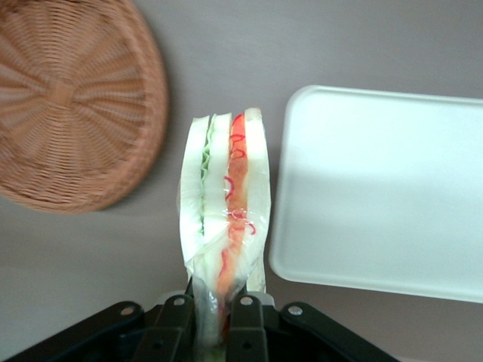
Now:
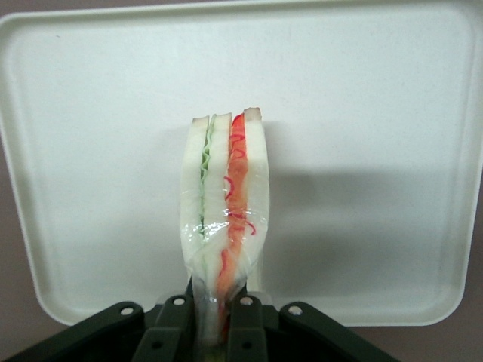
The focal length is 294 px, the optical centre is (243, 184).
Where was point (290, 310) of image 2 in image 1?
on the gripper
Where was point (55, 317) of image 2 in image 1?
[275, 273]
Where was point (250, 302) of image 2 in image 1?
on the gripper
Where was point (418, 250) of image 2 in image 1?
out of view
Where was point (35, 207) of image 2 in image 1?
[282, 201]
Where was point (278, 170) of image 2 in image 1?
[450, 198]
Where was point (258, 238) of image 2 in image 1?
moved
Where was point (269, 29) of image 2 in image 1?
[469, 113]
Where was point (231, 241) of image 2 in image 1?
moved
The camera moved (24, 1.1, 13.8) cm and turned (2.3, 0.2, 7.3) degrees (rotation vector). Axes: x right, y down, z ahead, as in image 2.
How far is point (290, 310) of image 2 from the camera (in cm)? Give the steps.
Same point in image 1: it moves with the camera, so can't triangulate
Depth ≈ 10.9 cm
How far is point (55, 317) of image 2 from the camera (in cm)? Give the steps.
Same point in image 1: (275, 273)
Lens distortion: small
Without the rotation = (275, 273) rotated by (-2.3, -0.2, -7.3) degrees = (286, 281)
Parallax in x = 286 − 55 = 231 px
Pixels from centre = 286 − 243 = 43 px
Depth = (focal length × move right − pixels from centre × move ahead) / parallax = (294 × 24 − 43 × 13.8) / 231 = (7056 − 593.4) / 231 = 6462.6 / 231 = 28.0 cm
